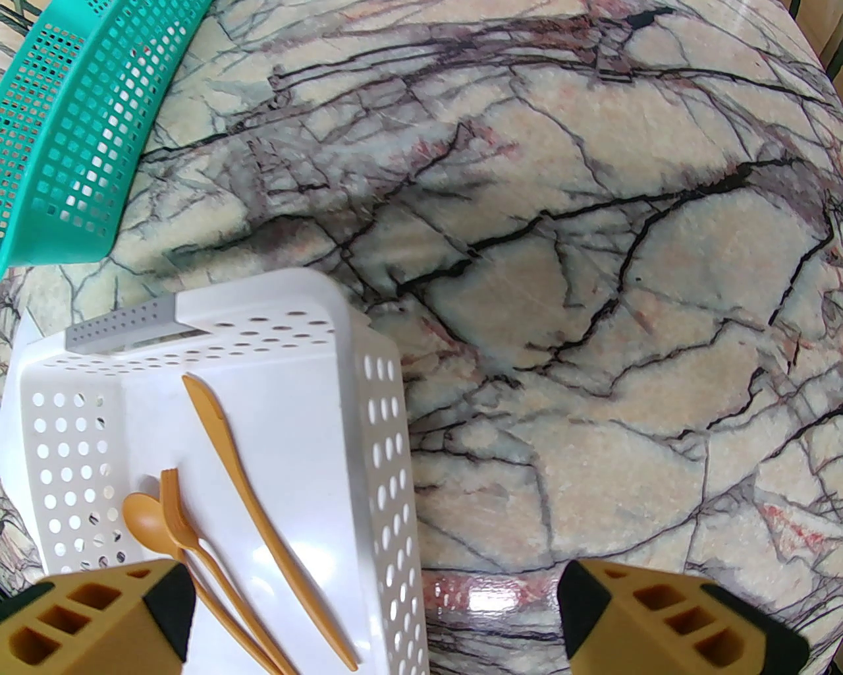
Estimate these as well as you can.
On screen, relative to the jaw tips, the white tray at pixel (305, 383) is higher.
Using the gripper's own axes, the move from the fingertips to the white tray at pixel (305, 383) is 1.5 inches to the left, 1.2 inches down and 4.9 inches forward.
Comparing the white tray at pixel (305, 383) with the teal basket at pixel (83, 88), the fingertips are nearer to the white tray.
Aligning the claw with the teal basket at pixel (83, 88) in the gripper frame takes 7.9 inches to the left and 5.6 inches up.
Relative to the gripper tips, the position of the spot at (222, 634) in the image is lower.
